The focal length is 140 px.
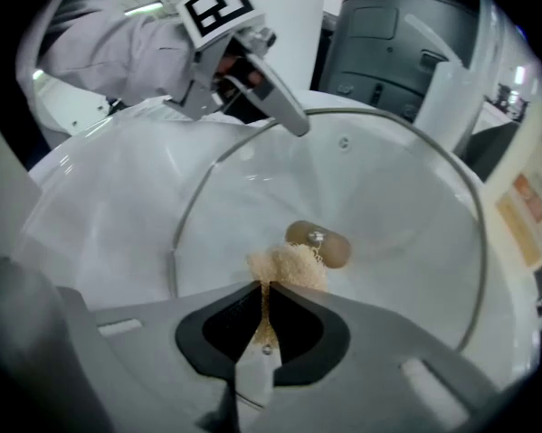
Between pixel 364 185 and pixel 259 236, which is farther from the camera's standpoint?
pixel 259 236

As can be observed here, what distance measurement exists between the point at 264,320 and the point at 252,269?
48 mm

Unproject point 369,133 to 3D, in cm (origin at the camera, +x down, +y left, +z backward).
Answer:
(-10.8, -12.9, -13.9)

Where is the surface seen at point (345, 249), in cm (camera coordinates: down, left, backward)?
(3.2, -7.2, -12.2)

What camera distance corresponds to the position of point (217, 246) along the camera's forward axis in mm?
178

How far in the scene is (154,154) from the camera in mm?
157

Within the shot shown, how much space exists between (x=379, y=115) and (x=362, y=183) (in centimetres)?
8.8

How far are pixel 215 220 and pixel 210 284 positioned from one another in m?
0.093

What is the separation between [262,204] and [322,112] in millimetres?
164

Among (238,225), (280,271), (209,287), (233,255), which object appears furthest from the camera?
(238,225)

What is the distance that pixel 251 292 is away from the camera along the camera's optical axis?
0.092m

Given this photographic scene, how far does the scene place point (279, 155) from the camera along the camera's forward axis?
25.6cm

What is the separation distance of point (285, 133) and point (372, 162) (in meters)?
0.166

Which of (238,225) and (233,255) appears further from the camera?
(238,225)

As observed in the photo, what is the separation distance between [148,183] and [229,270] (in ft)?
0.555

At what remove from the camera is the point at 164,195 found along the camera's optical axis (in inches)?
6.62

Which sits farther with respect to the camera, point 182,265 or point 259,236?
point 259,236

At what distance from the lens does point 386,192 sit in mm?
133

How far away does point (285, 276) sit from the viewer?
11.9 centimetres

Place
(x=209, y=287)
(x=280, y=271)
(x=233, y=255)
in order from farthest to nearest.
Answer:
(x=233, y=255)
(x=209, y=287)
(x=280, y=271)

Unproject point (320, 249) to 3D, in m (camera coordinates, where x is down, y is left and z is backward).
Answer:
(0.030, -0.046, -0.120)

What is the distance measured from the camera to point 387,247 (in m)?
0.133

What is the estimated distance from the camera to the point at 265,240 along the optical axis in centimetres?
20.2
